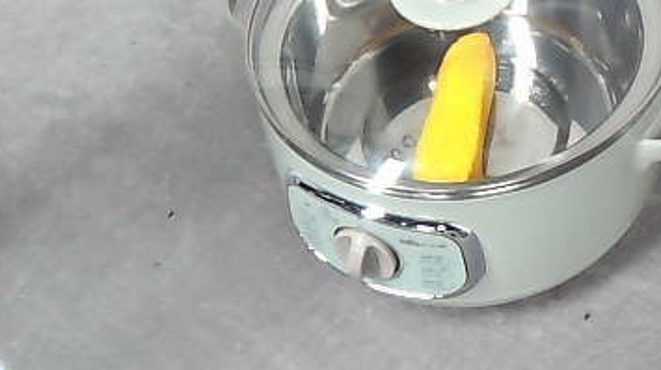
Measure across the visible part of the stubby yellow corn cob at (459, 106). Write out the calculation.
Actual size ~ 3.6 cm
Edges: (432, 103), (491, 111)
Size in the image = sqrt((491 - 432)**2 + (111 - 103)**2) = 60 px
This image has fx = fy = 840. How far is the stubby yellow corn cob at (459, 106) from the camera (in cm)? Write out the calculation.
Distance = focal length * actual size / size in the image = 840 * 3.6 / 60 = 50.4 cm
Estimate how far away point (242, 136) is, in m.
0.622
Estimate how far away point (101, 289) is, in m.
0.575
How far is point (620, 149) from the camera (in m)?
0.426
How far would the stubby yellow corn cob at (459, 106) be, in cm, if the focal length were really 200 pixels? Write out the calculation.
Distance = focal length * actual size / size in the image = 200 * 3.6 / 60 = 12.0 cm
